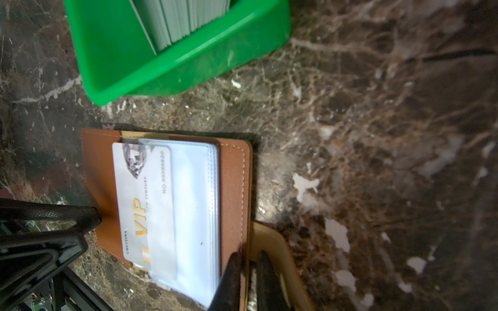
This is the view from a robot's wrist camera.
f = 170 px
Of two statements, 'the white VIP credit card at <142, 162> is left of the centre' and 'the white VIP credit card at <142, 162> is right of the centre', which is true, the first or the second?
Options: the second | the first
the first
Which way should the bright green plastic tray at <122, 68> be pushed to move it toward the middle of the photo, left or right?
Options: right | left
right
To set a sponge in the same half of the image as the white VIP credit card at <142, 162>, should the robot put it in the left or right half?
Options: right | left
left
